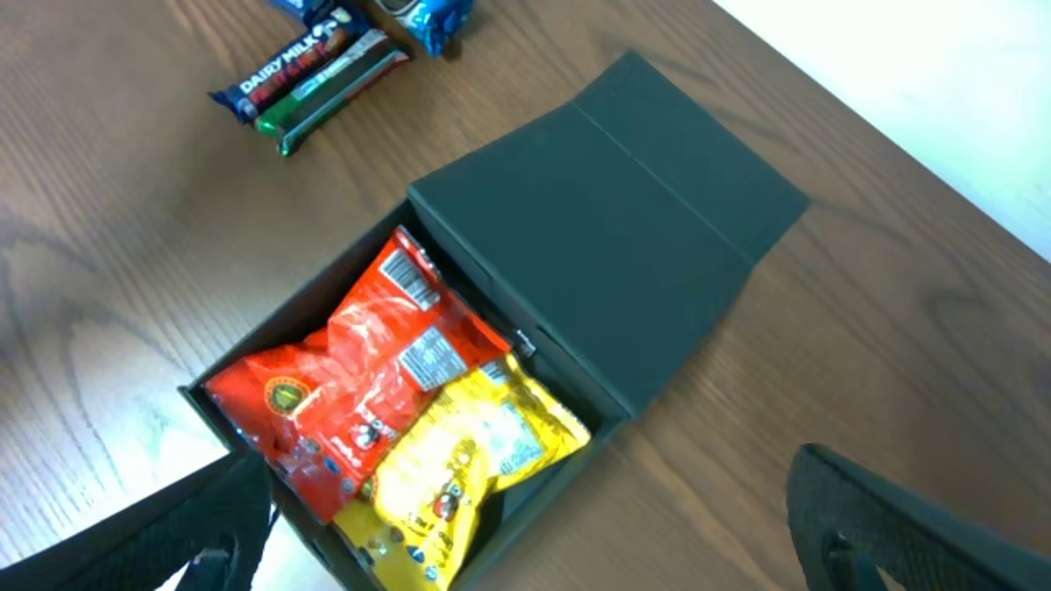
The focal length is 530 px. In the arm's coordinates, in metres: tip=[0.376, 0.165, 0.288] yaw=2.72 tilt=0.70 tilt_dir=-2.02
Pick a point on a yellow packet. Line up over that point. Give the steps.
Yellow packet: at (495, 432)
Going straight down, the gripper lands at: (513, 456)
Offset right in the image ≈ -0.012 m
Offset up in the image ≈ 0.014 m
Image right, in the arm's axes = (cos(yaw), sin(yaw)) = (cos(2.72), sin(2.72)) = (-0.912, 0.409)
Image up, in the arm's axes = (-sin(yaw), cos(yaw)) = (-0.409, -0.912)
Move = offset right · image right + offset up · image up = -0.012 · (-0.912, 0.409) + 0.014 · (-0.409, -0.912) = (0.005, -0.018) m
New position = tip + move = (0.376, 0.165) + (0.005, -0.018) = (0.381, 0.147) m
Length of the move = √(0.005² + (-0.018)²) = 0.019 m
Lined up already (within 0.02 m)? 0.019 < 0.02, so yes
